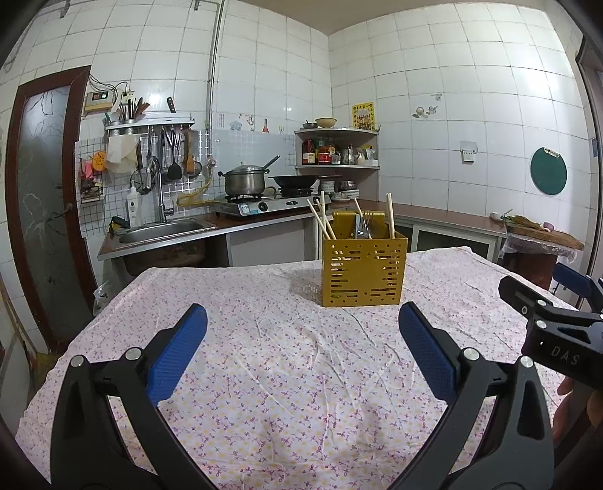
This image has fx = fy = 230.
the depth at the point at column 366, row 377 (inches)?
Approx. 9.7 inches
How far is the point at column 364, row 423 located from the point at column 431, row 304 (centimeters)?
Approx. 29.1 centimeters
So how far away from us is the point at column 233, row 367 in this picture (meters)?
Approx. 0.263 meters
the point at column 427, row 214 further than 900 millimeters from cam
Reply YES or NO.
YES
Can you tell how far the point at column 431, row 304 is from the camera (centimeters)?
Approx. 39.2 centimeters
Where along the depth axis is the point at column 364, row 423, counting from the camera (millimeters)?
Approx. 179 millimeters
